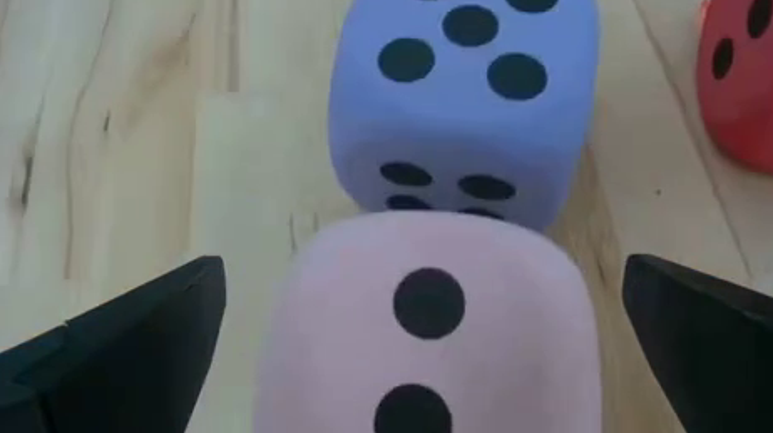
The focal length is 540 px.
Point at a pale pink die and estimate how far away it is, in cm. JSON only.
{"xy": [414, 346], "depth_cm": 12.6}
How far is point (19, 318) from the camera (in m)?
0.222
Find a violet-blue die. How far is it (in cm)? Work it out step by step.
Location: (464, 62)
Opposite edges: (334, 67), (592, 96)
Size in pixels = √((592 − 334)² + (96 − 67)²) = 260 px
Physical size ≈ 7.8 cm
Distance = focal length × physical size ÷ size in pixels = 540 × 7.8 ÷ 260 = 16.2 cm
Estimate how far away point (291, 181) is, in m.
0.240
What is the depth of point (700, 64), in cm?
23.9
